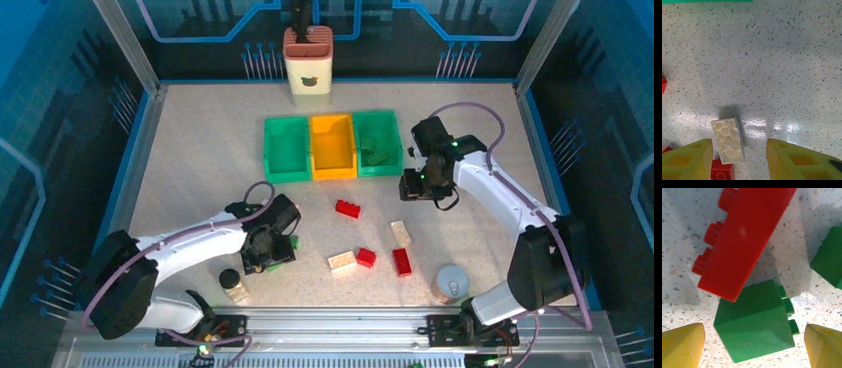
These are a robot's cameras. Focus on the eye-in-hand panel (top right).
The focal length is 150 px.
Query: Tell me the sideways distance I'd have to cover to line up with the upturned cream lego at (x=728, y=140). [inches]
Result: Left: 0.5 in
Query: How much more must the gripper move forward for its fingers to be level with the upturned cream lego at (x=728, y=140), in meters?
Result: 0.076 m
